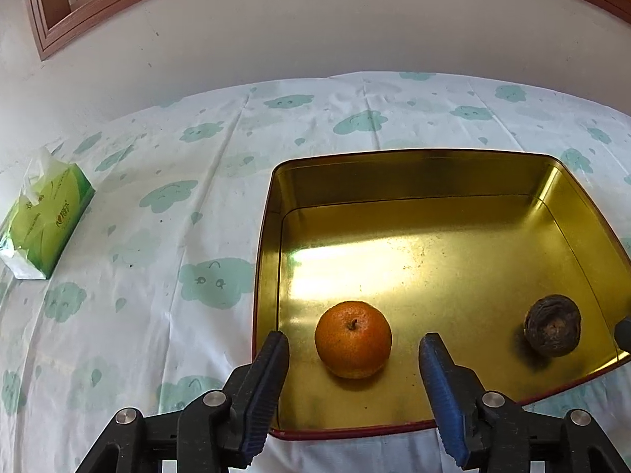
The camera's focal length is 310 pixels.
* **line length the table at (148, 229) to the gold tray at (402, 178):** 232 mm
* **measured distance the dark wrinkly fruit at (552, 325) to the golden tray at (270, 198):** 191 mm
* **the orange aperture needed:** 41 mm
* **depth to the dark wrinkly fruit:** 155 mm
